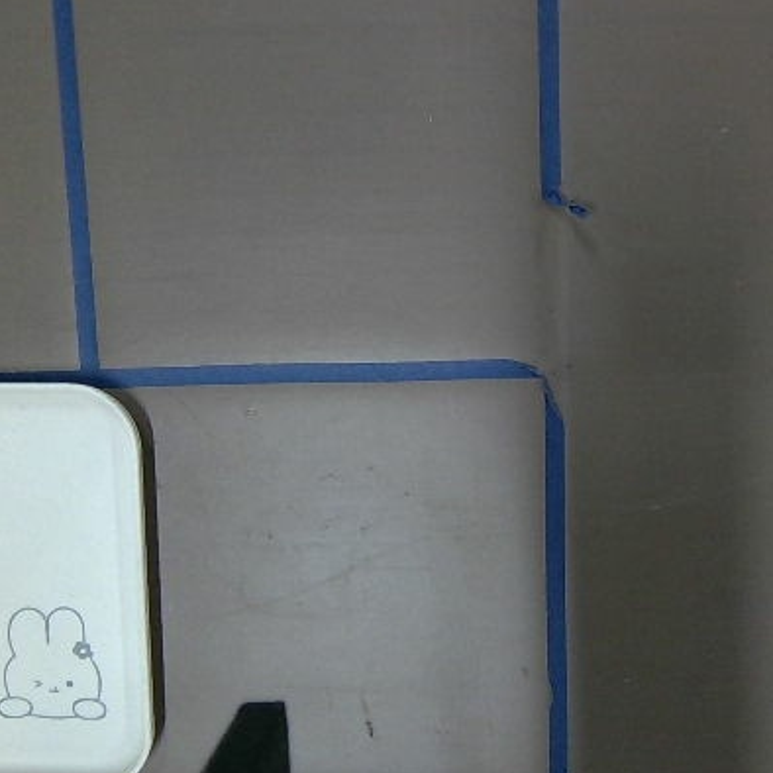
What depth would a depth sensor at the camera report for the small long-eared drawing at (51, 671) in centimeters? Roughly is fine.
49 centimeters.
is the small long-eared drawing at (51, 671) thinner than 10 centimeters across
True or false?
True.
